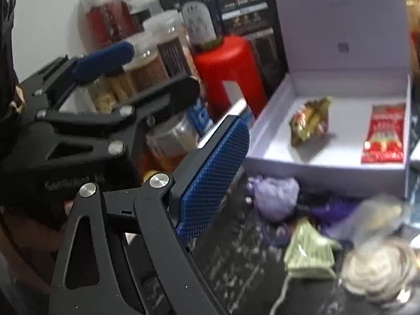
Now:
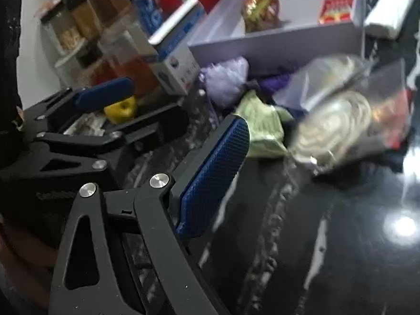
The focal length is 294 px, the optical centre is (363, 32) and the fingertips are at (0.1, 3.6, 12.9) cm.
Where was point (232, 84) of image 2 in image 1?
[283, 204]
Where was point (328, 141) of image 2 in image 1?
[378, 282]
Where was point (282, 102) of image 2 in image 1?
[334, 235]
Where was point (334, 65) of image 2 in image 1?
[385, 213]
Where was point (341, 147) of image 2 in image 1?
[389, 288]
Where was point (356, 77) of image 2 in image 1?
[405, 226]
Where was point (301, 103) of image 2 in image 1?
[352, 238]
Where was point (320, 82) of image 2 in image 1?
[370, 223]
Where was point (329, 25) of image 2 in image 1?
[380, 166]
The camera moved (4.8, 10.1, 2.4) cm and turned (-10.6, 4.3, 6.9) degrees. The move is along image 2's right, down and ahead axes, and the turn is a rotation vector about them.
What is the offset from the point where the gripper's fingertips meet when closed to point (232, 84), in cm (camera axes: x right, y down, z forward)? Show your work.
In image 1: (283, 204)
Lens distortion: too large to triangulate
Estimated depth: about 29.7 cm
Right of the camera: about -14.5 cm
Down from the camera: about 5.6 cm
Offset = (right, down, depth) - fingertips = (-14.5, 5.6, 29.7) - (0.1, 3.6, 12.9) = (-14.6, 2.0, 16.8) cm
Between the fingers? no
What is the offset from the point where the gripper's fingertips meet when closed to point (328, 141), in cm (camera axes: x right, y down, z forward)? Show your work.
In image 1: (378, 282)
Lens distortion: too large to triangulate
Estimated depth: about 20.8 cm
Right of the camera: about -2.7 cm
Down from the camera: about 8.1 cm
Offset = (right, down, depth) - fingertips = (-2.7, 8.1, 20.8) - (0.1, 3.6, 12.9) = (-2.8, 4.5, 7.9) cm
Between the fingers? no
